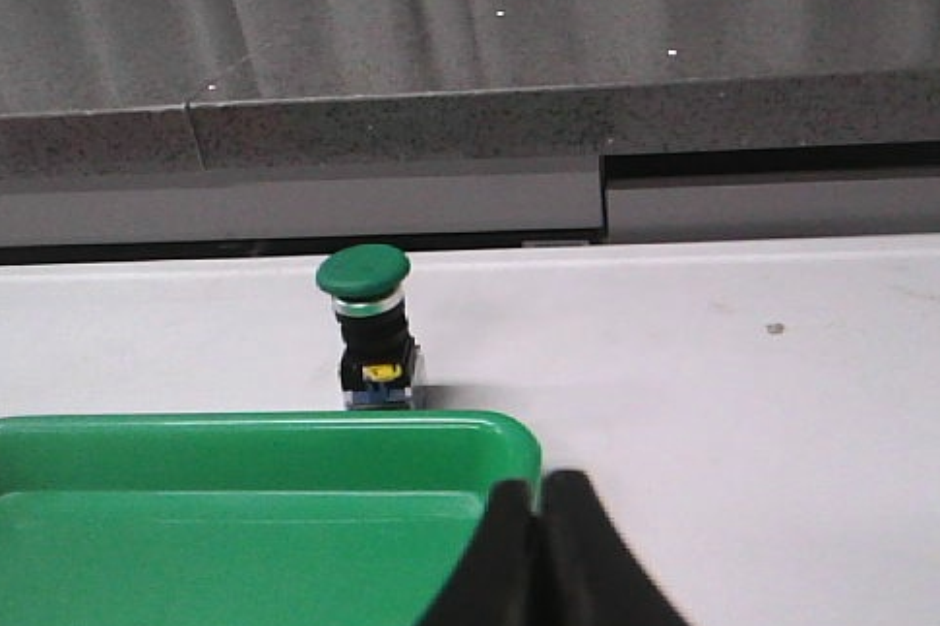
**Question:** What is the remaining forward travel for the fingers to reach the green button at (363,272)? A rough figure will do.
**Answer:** 267 mm.

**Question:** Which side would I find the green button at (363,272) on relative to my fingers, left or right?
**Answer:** Left.

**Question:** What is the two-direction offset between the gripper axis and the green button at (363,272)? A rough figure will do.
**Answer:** Left: 73 mm and down: 59 mm.

